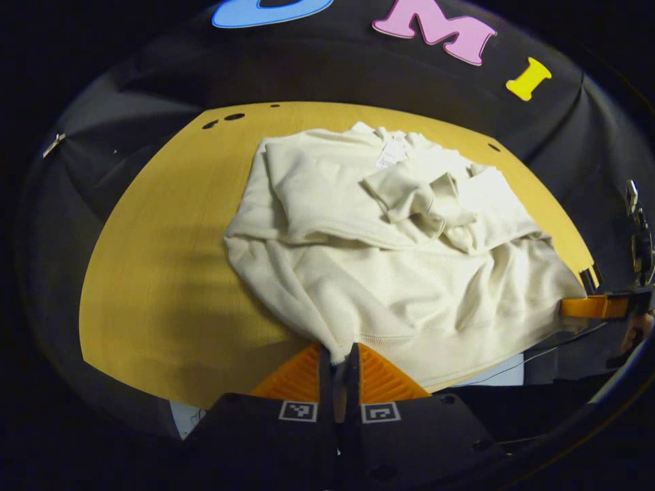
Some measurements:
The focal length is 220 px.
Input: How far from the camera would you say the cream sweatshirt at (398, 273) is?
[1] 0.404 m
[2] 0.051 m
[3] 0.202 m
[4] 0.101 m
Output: 3
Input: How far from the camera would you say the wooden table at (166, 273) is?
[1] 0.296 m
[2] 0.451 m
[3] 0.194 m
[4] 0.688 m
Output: 3
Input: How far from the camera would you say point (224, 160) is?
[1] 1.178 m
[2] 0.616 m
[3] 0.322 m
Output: 3
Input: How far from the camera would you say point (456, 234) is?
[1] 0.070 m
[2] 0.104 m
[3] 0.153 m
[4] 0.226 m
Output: 4
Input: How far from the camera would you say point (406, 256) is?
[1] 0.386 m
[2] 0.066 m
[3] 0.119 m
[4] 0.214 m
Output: 4
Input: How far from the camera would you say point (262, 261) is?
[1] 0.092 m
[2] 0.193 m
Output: 2
